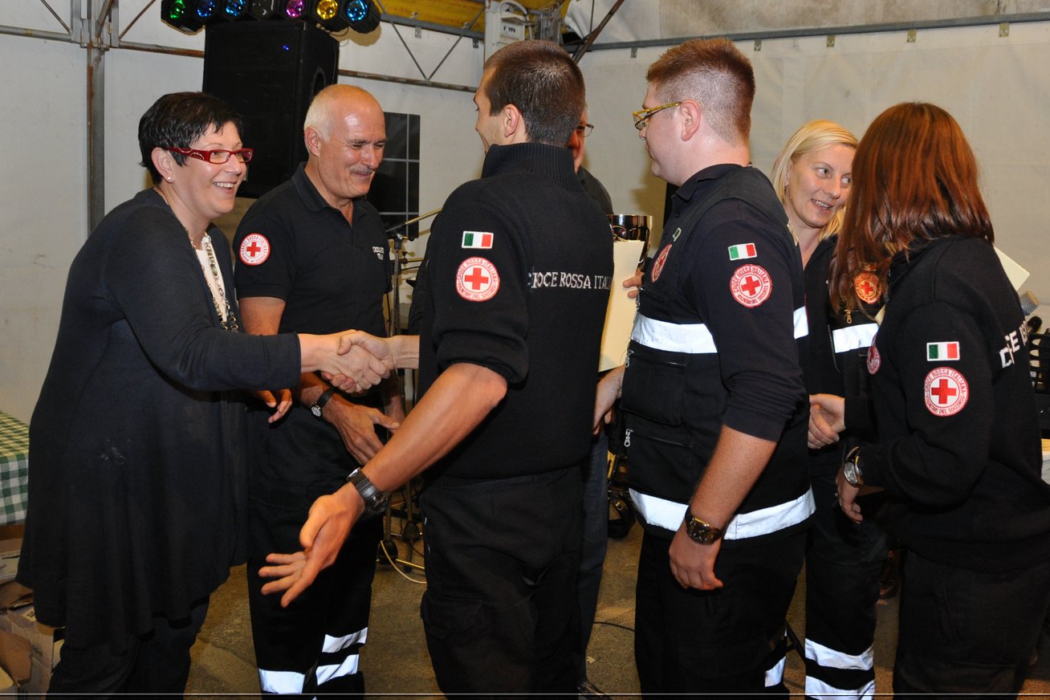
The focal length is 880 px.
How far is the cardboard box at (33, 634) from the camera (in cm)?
278.5
